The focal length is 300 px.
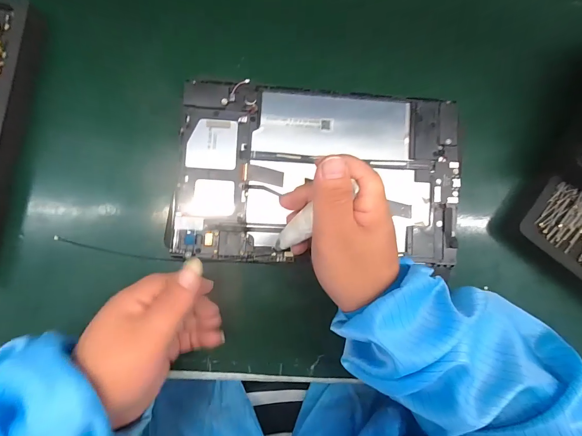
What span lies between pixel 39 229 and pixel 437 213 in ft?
1.14

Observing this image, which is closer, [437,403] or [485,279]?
[437,403]

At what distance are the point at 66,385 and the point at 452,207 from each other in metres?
0.29

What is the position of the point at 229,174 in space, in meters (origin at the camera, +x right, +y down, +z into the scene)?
(-0.052, -0.037, 0.249)

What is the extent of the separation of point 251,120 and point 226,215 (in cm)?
8.4

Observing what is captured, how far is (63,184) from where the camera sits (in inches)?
16.81

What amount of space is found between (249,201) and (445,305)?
0.16m

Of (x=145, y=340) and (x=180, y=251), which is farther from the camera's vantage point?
(x=180, y=251)

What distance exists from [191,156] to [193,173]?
15mm

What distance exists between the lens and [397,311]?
17.3 centimetres

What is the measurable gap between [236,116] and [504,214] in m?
0.27

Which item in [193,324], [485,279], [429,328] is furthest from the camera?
[485,279]

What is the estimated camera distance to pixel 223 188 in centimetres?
24.8

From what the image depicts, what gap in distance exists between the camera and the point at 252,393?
0.28 meters

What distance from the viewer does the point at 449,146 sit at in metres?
0.26

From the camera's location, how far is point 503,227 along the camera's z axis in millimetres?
284

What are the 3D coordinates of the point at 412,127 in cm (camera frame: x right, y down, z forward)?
(10.7, -8.0, 26.0)

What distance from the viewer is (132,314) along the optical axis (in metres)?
0.19

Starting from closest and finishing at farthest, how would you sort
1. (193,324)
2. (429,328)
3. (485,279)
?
(429,328), (193,324), (485,279)

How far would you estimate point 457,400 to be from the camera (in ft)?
0.56

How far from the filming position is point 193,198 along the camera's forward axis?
24.5 centimetres

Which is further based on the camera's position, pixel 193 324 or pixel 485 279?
pixel 485 279

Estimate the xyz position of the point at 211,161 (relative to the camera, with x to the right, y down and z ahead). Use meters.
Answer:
(-0.067, -0.048, 0.248)
